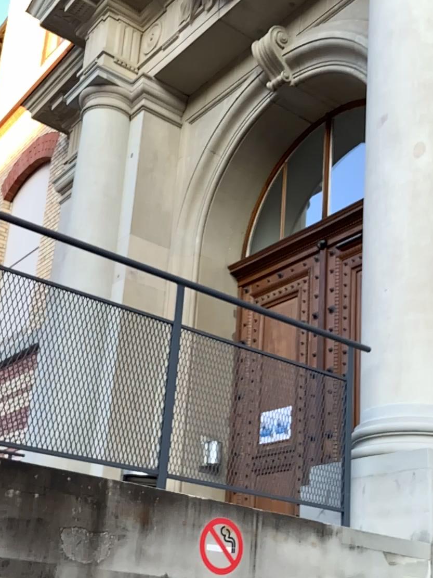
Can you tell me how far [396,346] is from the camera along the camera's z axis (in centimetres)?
431

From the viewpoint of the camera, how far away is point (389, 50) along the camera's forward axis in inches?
200

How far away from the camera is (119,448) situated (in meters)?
3.28

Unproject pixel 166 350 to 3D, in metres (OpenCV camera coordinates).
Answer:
(-0.21, 0.26, 3.55)

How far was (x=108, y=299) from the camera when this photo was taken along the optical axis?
3.42 meters

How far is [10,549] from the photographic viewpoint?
8.07 feet

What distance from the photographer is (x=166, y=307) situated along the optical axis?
3.61 metres

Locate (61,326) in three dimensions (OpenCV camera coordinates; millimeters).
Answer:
(-607, 151, 3260)

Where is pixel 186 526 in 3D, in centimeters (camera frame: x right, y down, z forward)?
(-11, 83, 288)

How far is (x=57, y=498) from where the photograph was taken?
2.60 m

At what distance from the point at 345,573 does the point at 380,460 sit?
2.64 ft

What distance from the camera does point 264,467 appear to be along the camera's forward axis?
3.73 m

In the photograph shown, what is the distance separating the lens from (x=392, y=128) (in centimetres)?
491
